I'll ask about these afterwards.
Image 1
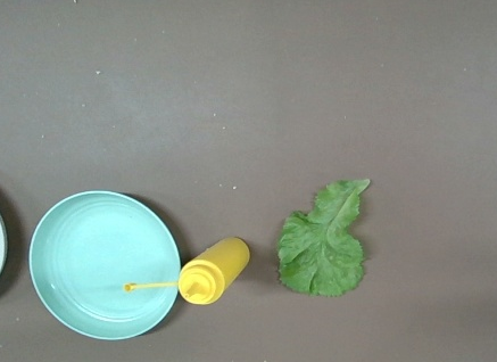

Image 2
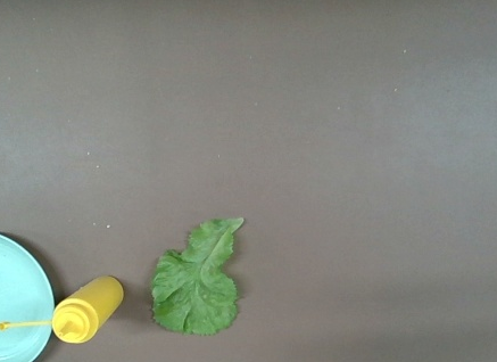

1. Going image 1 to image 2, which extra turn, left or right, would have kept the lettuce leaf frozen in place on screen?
left
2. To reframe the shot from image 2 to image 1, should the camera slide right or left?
left
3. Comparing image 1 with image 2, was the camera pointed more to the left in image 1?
yes
